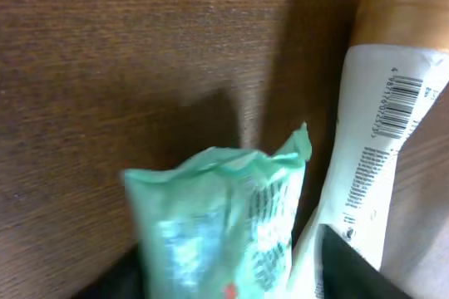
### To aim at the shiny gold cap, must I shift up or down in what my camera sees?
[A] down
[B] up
B

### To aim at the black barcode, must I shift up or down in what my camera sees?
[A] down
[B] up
B

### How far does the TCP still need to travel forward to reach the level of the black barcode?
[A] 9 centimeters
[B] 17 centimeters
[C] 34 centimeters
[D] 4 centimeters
D

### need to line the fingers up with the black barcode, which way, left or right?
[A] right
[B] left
A

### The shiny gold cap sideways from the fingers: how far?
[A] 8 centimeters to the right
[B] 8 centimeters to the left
A

